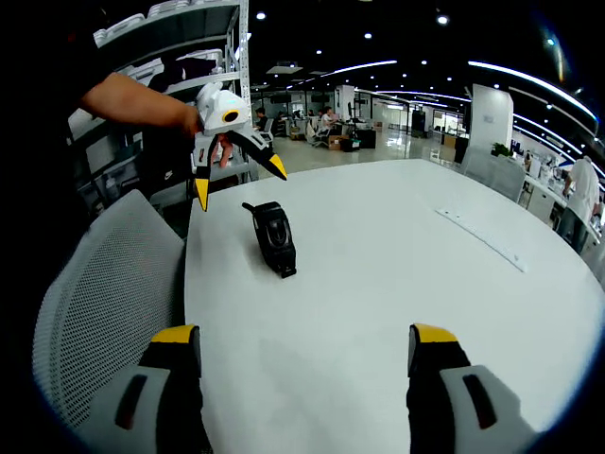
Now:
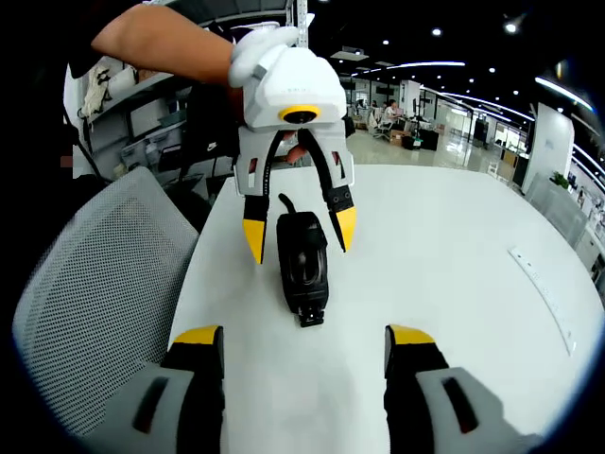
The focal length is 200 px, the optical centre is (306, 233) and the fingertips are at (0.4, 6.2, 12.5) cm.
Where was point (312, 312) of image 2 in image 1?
[287, 266]
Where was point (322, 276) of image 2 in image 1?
[289, 239]
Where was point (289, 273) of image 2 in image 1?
[268, 239]
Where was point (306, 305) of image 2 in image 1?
[282, 262]
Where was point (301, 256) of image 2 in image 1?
[273, 224]
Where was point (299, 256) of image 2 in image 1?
[272, 224]
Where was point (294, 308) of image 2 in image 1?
[274, 267]
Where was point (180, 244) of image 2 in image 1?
[172, 250]
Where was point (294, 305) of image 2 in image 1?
[274, 264]
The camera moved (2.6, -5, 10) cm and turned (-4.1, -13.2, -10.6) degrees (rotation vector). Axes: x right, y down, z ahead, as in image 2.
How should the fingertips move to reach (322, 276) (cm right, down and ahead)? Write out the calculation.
In image 1: (289, 239)
Lens distortion: small
With the camera's turn undone = (289, 239) rotated by (4.1, 13.2, 10.6) degrees = (336, 226)
Disparity in y = 226 − 276 = -50 px
Pixels from centre = 226 − 233 = -7 px
Depth = (focal length × move down − pixels from centre × move ahead) / disparity = (200 × (-5) − (-7) × 10) / (-50) = (-1000 − (-70)) / (-50) = -930 / (-50) = 18.6 cm
Right of the camera = (x − centre x) × depth / focal length = (322 − 306) × 18.6 / 200 = 1.5 cm
Down from the camera = (y − centre y) × depth / focal length = (276 − 233) × 18.6 / 200 = 4.0 cm
Offset = (right, down, depth) − fingertips = (1.5, 4.0, 18.6) − (0.4, 6.2, 12.5) = (1.1, -2.2, 6.1) cm
Between the fingers? no
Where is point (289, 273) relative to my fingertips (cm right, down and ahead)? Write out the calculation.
In image 1: (268, 239)
Lens distortion: small
With the camera's turn undone = (268, 239) rotated by (4.1, 13.2, 10.6) degrees = (315, 222)
Disparity in y = 222 − 273 = -51 px
Pixels from centre = 222 − 233 = -11 px
Depth = (focal length × move down − pixels from centre × move ahead) / disparity = (200 × (-5) − (-11) × 10) / (-51) = (-1000 − (-110)) / (-51) = -890 / (-51) = 17.5 cm
Right of the camera = (x − centre x) × depth / focal length = (289 − 306) × 17.5 / 200 = -1.5 cm
Down from the camera = (y − centre y) × depth / focal length = (273 − 233) × 17.5 / 200 = 3.5 cm
Offset = (right, down, depth) − fingertips = (-1.5, 3.5, 17.5) − (0.4, 6.2, 12.5) = (-1.9, -2.7, 5.0) cm
Between the fingers? no
